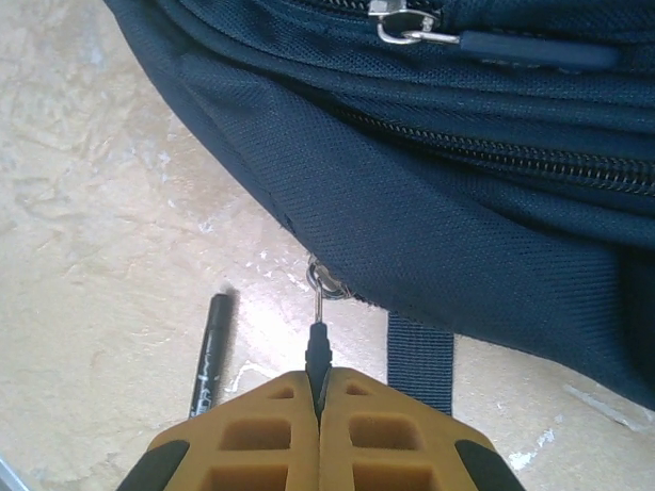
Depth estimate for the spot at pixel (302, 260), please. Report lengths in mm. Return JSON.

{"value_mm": 169}

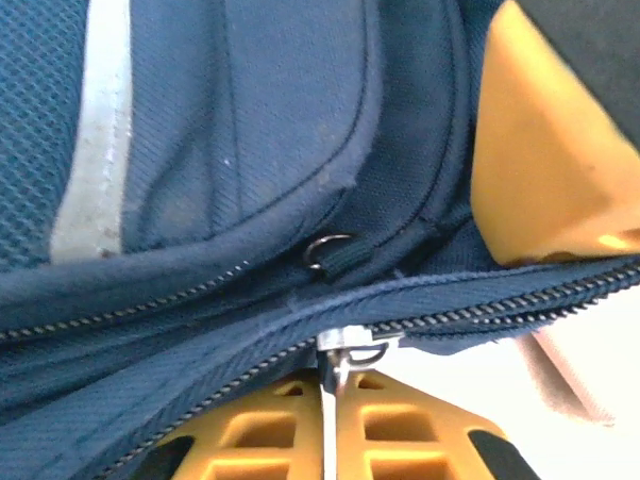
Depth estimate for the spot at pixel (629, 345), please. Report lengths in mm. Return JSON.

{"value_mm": 162}

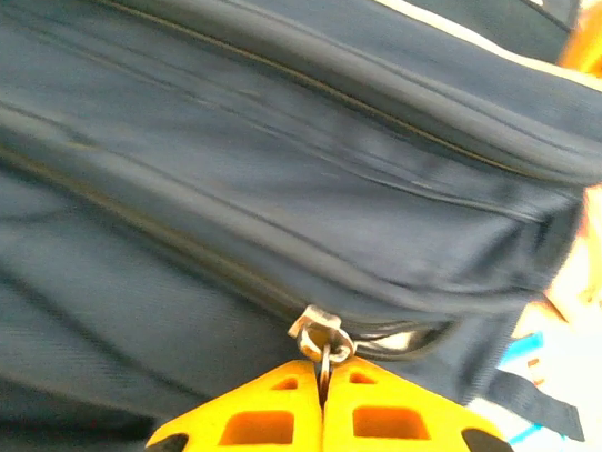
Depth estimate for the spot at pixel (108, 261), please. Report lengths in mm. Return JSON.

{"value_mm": 99}

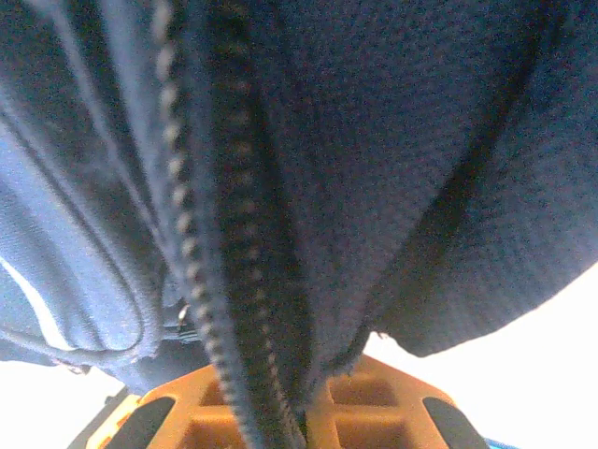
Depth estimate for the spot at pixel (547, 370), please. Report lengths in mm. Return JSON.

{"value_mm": 141}

